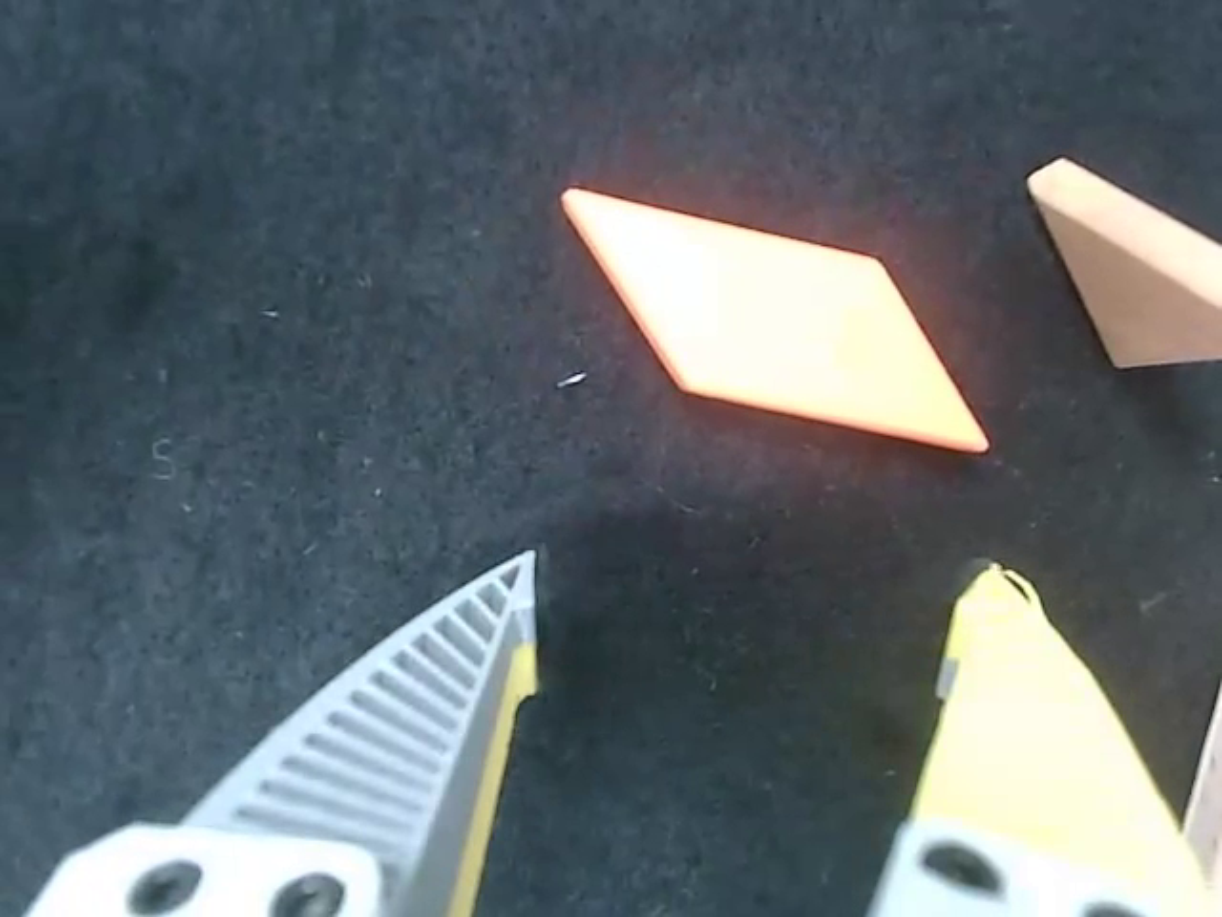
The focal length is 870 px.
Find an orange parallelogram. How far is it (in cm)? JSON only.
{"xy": [772, 321], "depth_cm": 13.4}
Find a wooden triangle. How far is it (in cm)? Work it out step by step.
Location: (1146, 289)
Edge pixels: (1106, 180), (1194, 362)
Size in pixels = sqrt((1194 - 1106)^2 + (362 - 180)^2) = 202 px
Physical size ≈ 3.0 cm
Distance = focal length * physical size / size in pixels = 870 * 3.0 / 202 = 12.9 cm
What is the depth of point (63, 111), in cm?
13.1
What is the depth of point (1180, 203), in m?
0.141
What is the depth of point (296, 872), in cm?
7.0
